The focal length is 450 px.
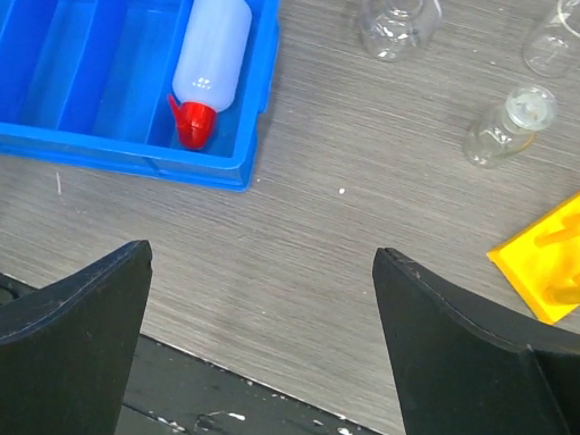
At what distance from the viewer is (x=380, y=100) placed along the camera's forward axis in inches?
17.54

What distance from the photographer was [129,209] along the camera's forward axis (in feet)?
1.390

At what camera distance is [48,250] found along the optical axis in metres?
0.416

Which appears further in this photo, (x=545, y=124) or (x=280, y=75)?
(x=280, y=75)

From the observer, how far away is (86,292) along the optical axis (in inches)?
3.88

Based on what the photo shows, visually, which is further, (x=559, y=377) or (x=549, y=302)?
(x=549, y=302)

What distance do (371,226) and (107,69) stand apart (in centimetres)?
31.0

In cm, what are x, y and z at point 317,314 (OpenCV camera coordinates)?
(2.4, 8.6, 40.3)

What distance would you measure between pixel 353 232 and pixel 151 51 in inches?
11.04

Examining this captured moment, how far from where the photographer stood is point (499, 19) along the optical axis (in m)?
0.463

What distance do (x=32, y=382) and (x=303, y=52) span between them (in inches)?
17.12

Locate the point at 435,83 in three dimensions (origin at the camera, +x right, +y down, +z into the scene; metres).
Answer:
(0.145, -0.135, 0.449)

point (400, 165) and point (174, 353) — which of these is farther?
point (400, 165)

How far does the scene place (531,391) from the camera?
64mm

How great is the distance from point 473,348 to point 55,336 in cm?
7.8

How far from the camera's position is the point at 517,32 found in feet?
1.510

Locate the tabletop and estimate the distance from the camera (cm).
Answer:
[334,161], 43.2 cm

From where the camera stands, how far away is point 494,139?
1.243 ft
